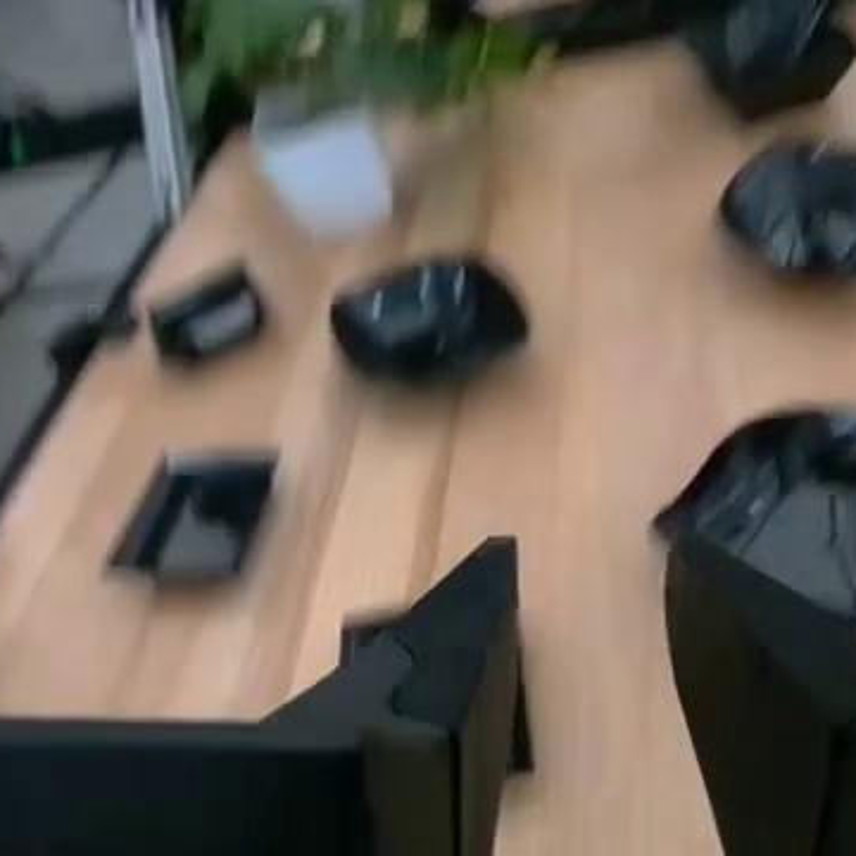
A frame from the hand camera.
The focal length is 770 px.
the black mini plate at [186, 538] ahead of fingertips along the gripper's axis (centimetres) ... 18.7
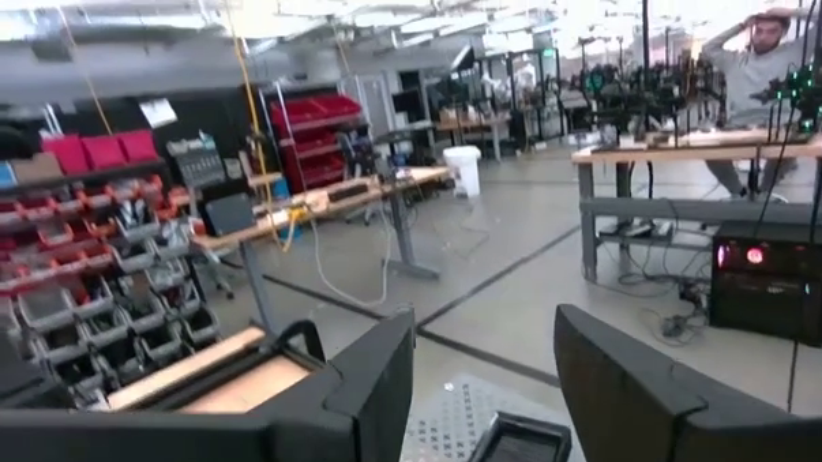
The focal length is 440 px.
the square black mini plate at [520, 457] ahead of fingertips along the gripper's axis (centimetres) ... 15.3
